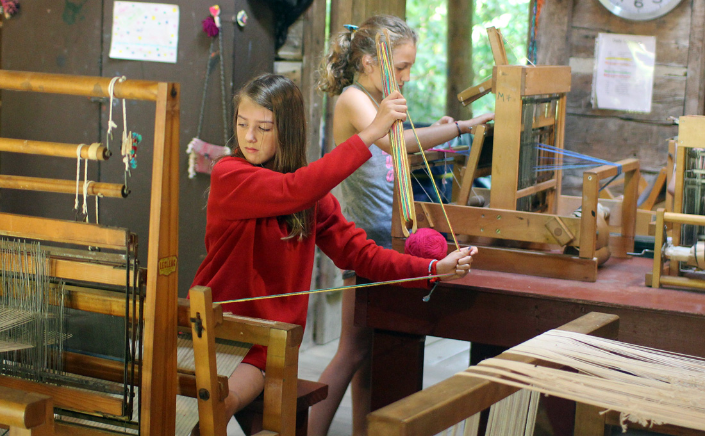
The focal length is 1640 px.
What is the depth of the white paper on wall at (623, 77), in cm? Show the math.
Edge pixels: (623, 34), (623, 110)
Actual size ≈ 25.2 cm
Size in the image = 110 − 34 = 76 px
Distance = focal length × actual size / size in the image = 1640 × 25.2 / 76 = 543.8 cm
